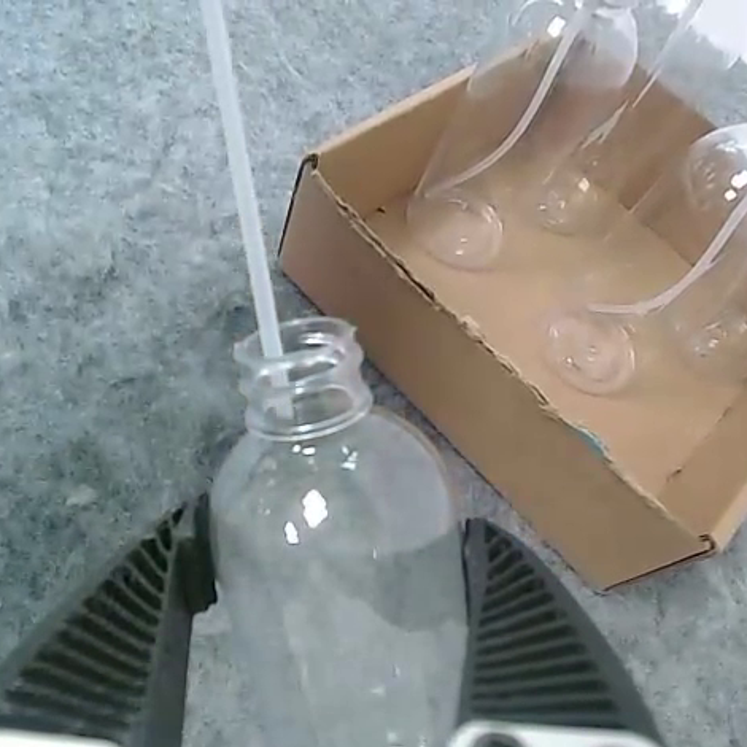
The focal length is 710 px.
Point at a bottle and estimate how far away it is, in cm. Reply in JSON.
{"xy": [334, 525], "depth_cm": 11.8}
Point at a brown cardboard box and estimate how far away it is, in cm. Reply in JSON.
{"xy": [628, 448], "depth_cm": 26.3}
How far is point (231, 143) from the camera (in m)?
0.283
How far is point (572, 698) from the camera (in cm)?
8.4
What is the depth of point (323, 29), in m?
0.321
